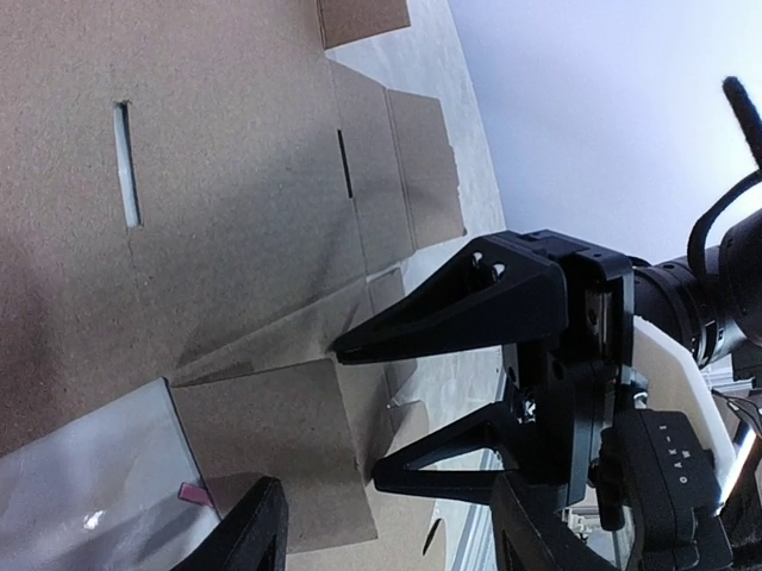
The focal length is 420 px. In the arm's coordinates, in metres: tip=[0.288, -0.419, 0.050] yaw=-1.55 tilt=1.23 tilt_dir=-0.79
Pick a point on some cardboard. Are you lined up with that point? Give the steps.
Cardboard: at (276, 422)
Spot straight below the gripper: (328, 487)
Error right in the image: about -0.012 m
Error up in the image: about 0.017 m
Image right, in the arm's axes = (cos(yaw), sin(yaw)) = (cos(-1.55), sin(-1.55)) = (0.021, -1.000)
Image up, in the arm's axes = (-sin(yaw), cos(yaw)) = (1.000, 0.021)
Move = error right * image right + error up * image up = -0.012 * (0.021, -1.000) + 0.017 * (1.000, 0.021) = (0.017, 0.012) m
New position = tip + move = (0.288, -0.419) + (0.017, 0.012) = (0.305, -0.407) m
Length of the move = sqrt(0.017^2 + 0.012^2) = 0.021 m
Lined up (within 0.02 m)? 0.021 >= 0.02, so no
